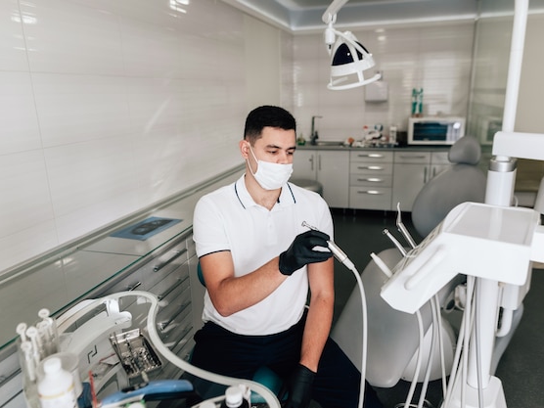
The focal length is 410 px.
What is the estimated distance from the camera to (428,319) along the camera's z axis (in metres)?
1.84

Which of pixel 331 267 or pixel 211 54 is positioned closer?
pixel 331 267

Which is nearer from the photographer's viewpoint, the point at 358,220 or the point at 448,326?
the point at 448,326

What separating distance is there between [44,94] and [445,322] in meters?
2.33

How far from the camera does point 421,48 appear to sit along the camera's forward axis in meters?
4.93

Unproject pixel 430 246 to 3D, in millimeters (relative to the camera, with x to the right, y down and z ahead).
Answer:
(348, 92, 898)

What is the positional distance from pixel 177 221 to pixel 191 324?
22.9 inches

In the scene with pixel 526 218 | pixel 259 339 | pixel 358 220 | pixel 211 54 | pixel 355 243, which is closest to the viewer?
pixel 526 218

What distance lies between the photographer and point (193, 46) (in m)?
2.98

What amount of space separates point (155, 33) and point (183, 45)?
0.34 m

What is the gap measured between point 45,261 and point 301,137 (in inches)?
169

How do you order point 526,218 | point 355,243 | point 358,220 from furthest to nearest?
point 358,220 → point 355,243 → point 526,218

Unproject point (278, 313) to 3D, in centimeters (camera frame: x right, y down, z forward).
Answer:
(2, 43, 161)

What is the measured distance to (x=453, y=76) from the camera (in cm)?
491

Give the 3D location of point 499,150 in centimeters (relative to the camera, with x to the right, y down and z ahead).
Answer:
(66, -16, 119)

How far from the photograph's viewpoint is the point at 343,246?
4.23 m

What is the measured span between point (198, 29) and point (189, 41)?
7.7 inches

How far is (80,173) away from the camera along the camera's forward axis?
6.45 feet

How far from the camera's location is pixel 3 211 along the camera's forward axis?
5.18 feet

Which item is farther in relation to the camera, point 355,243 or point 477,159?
point 355,243

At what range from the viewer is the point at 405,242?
4082 millimetres

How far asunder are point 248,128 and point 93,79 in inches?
36.8

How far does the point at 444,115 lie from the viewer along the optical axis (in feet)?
16.3
